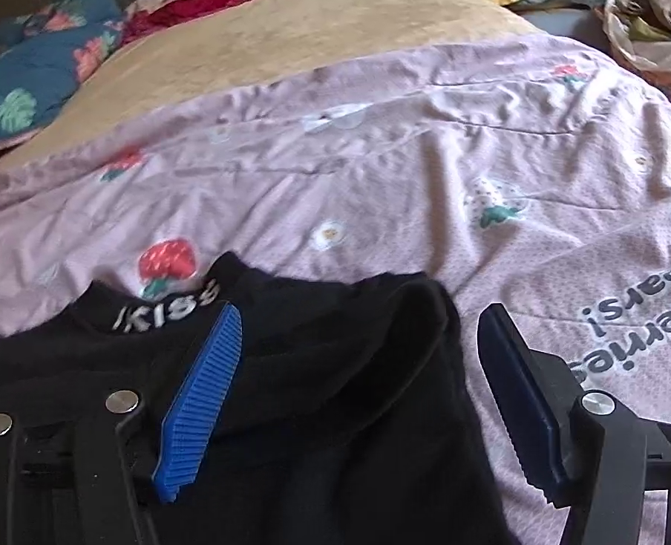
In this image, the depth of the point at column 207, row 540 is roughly 7.9 inches.
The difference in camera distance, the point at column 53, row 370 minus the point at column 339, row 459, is 3.2 inches.
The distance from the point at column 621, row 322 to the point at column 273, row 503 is 8.8 inches.
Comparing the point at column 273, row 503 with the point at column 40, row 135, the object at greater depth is the point at column 40, row 135.
